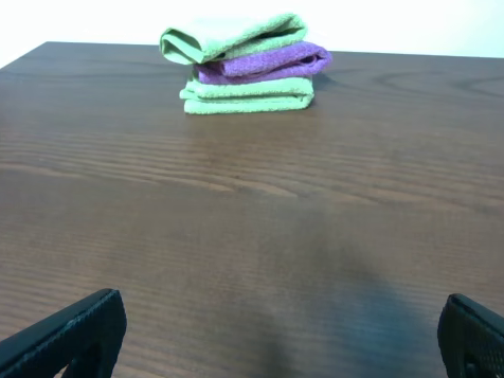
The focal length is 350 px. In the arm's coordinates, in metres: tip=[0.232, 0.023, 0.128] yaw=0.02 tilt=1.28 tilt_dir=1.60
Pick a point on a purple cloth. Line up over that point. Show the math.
Purple cloth: pixel (299, 59)
Going straight down, the gripper lands: below the image
Offset right in the image ≈ 0.021 m
Offset up in the image ≈ 0.361 m
Image right, in the arm's axes = (cos(yaw), sin(yaw)) = (cos(0.02), sin(0.02)) = (1.000, 0.020)
Image up, in the arm's axes = (-sin(yaw), cos(yaw)) = (-0.020, 1.000)
Move = offset right × image right + offset up × image up = 0.021 × (1.000, 0.020) + 0.361 × (-0.020, 1.000) = (0.014, 0.361) m
Target = tip + move = (0.232, 0.023) + (0.014, 0.361) = (0.246, 0.384) m
Distance to move = √(0.014² + 0.361²) = 0.361 m
Lined up to begin with (within 0.02 m)? 0.361 ≥ 0.02, so no
